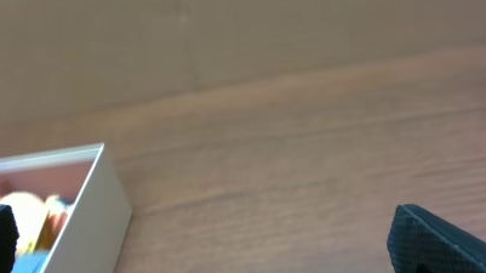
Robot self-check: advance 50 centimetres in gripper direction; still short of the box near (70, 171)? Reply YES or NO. NO
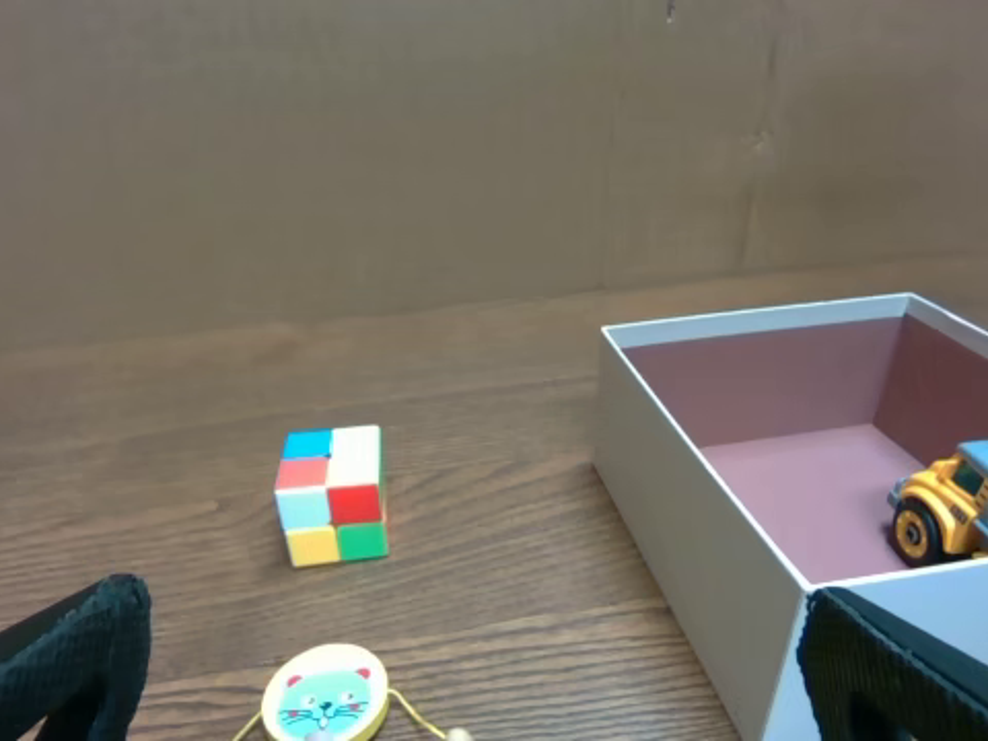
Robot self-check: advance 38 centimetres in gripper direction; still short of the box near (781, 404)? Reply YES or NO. NO
